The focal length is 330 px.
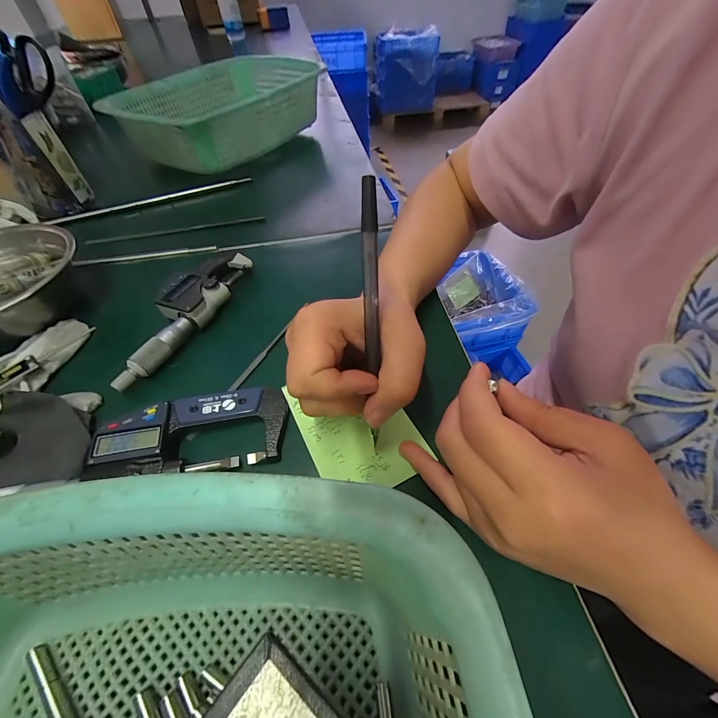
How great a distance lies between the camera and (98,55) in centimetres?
67.6

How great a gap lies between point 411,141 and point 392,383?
2581 mm

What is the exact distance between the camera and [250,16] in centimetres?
124.4

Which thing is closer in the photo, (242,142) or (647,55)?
(647,55)

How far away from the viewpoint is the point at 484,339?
0.900 m

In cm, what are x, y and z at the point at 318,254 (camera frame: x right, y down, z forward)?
(-4.2, -10.9, 34.4)

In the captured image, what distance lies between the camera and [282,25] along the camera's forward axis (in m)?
1.093

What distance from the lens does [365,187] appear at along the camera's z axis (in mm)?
159

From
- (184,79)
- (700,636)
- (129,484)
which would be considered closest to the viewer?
(129,484)

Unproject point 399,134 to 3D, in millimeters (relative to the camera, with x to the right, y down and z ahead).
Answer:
(281, -1557, 2285)

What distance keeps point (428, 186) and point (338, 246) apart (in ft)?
0.345

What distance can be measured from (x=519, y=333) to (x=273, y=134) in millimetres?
761

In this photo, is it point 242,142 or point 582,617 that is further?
point 242,142

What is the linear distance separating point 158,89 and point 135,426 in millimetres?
530

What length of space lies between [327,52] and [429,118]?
3.383ft

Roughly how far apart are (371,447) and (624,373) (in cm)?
15.0

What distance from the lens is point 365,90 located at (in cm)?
172.8

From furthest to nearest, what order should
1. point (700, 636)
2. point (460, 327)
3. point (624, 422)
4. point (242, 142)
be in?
point (460, 327) > point (242, 142) > point (624, 422) > point (700, 636)

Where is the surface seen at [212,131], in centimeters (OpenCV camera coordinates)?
(-17.3, -26.8, 38.8)

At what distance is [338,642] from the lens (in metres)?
0.142

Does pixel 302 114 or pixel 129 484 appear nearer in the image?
pixel 129 484

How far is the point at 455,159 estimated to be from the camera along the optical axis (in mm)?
305

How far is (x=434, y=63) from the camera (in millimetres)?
2158
